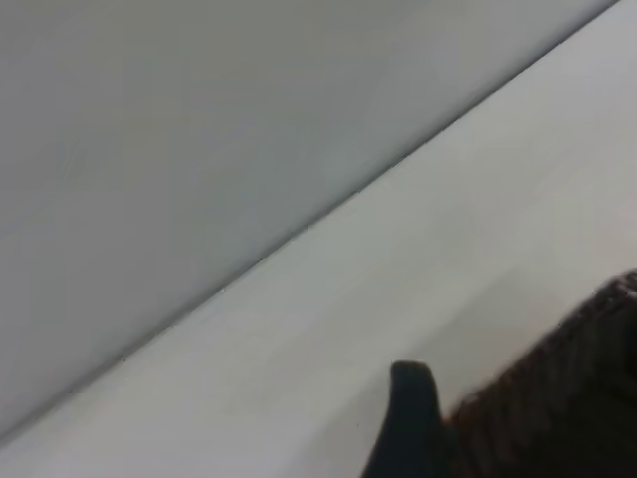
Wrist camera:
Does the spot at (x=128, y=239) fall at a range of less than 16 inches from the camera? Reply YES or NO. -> NO
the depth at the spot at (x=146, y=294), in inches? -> roughly 24.5 inches
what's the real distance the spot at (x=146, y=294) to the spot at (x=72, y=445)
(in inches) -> roughly 5.8 inches
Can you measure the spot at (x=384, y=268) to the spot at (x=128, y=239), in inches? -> roughly 9.2 inches
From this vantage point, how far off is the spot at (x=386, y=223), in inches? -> roughly 25.3 inches
